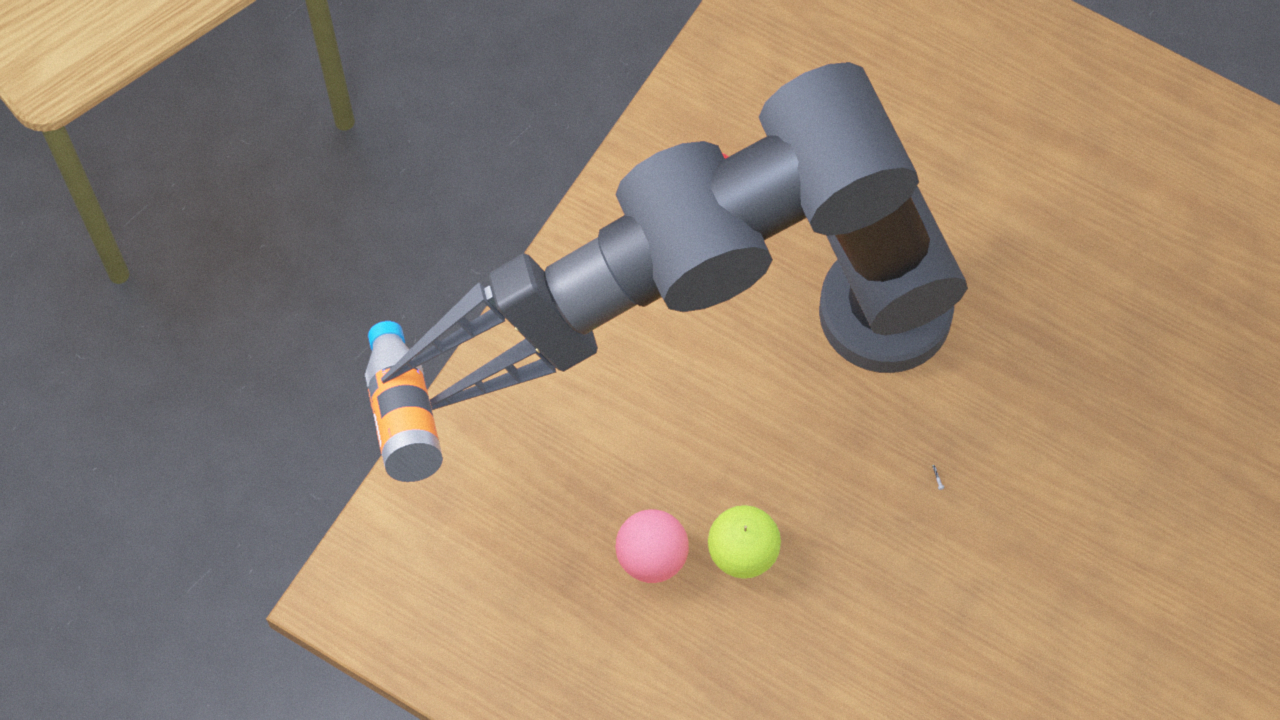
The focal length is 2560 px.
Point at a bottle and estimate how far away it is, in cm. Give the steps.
Pixel: (401, 409)
Endpoints: (372, 407), (428, 395)
Apparent span = sqrt((428 - 372)^2 + (407 - 395)^2) = 57 px
Real span ≈ 4.8 cm
Depth = focal length * real span / apparent span = 2560 * 4.8 / 57 = 215.6 cm
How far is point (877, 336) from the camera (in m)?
2.411
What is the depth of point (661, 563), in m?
2.301
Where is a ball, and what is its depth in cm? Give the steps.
Pixel: (652, 546)
Endpoints: (626, 520), (677, 571)
Apparent span = sqrt((677 - 626)^2 + (571 - 520)^2) = 72 px
Real span ≈ 6.5 cm
Depth = focal length * real span / apparent span = 2560 * 6.5 / 72 = 231.1 cm
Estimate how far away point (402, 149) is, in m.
3.570
